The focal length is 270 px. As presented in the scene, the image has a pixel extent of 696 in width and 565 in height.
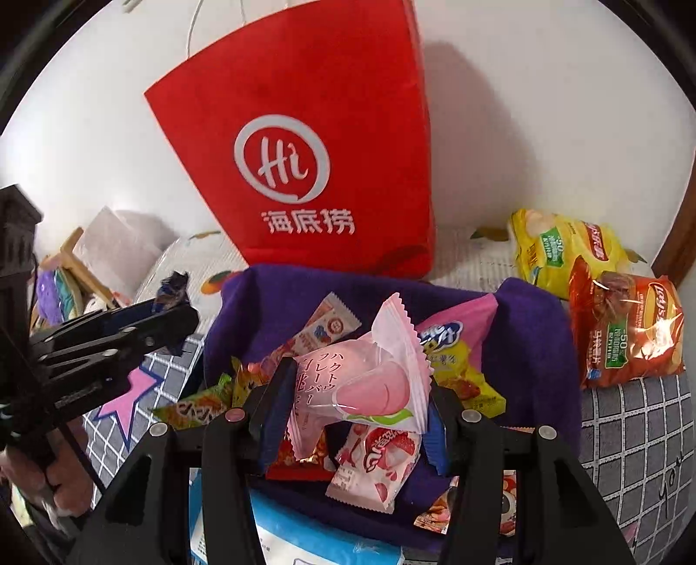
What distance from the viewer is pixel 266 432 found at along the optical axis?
0.232ft

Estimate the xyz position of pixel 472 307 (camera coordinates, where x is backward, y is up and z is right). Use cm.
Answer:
(-18.8, -0.9, 9.0)

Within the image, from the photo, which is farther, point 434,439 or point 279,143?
point 279,143

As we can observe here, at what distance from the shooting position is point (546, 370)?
0.548 feet

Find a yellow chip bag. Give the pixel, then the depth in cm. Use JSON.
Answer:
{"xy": [561, 252], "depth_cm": 20.7}

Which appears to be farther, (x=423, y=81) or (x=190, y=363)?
(x=190, y=363)

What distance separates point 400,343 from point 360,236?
15.2 centimetres

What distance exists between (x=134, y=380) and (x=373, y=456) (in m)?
0.34

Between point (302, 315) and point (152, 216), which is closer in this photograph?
point (302, 315)

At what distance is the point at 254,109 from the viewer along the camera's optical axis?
148mm

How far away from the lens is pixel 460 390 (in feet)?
0.52

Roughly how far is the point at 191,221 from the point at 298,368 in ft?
1.54

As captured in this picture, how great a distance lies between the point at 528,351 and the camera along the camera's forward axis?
0.19 m

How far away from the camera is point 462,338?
6.40 inches

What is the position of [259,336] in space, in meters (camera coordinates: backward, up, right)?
(-0.273, -0.043, -0.101)

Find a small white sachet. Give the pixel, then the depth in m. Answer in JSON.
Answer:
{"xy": [331, 326], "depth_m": 0.225}

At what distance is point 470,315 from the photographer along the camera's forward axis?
0.587 feet

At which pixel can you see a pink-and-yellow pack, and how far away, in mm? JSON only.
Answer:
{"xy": [453, 348], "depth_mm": 160}

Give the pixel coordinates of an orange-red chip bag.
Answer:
(627,330)

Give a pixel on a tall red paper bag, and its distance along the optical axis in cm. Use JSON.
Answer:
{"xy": [313, 152], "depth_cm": 17.3}

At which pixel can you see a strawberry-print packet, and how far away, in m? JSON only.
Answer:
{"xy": [379, 461], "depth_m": 0.142}

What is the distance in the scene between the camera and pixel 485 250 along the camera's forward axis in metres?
0.29

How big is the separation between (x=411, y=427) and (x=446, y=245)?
26.2 centimetres
